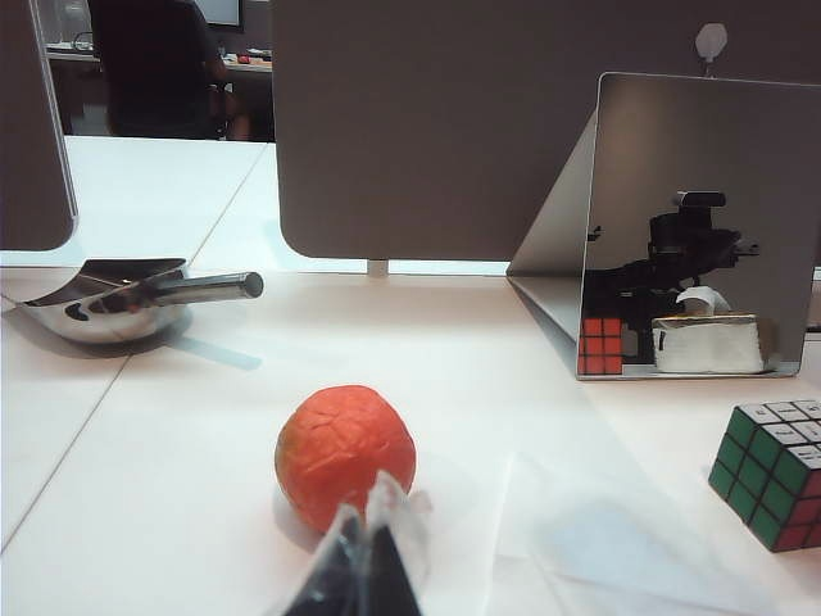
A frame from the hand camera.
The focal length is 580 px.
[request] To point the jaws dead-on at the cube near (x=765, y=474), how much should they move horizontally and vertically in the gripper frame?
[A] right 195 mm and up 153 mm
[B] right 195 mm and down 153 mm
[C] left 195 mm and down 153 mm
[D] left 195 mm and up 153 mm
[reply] B
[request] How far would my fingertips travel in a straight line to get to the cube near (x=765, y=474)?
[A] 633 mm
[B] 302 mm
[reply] B
